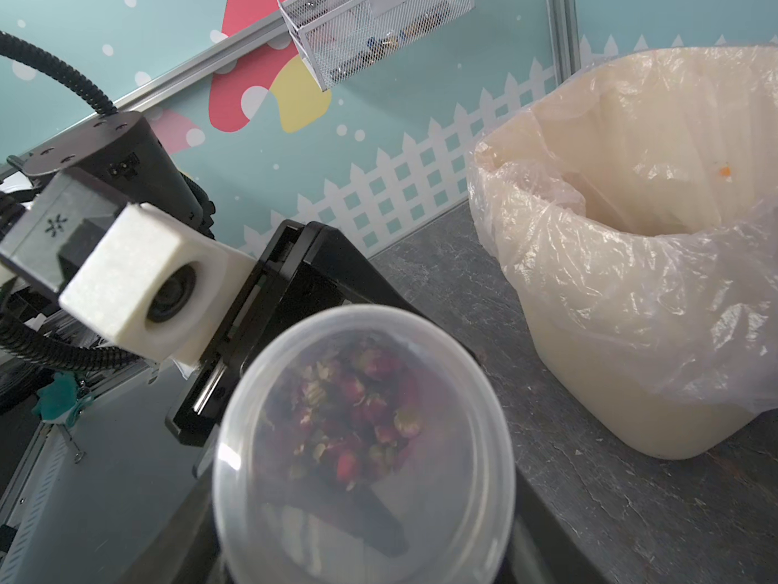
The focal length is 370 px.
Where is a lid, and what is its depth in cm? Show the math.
Position in the image: (363, 470)
Edges: (217, 448), (510, 448)
Span in pixels = 510 − 217 = 293 px
Physical span ≈ 5.6 cm
Depth = focal length × physical span / span in pixels = 370 × 5.6 / 293 = 7.1 cm
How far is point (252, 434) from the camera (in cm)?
7.0
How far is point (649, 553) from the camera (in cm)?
29.9
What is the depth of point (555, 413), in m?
0.40
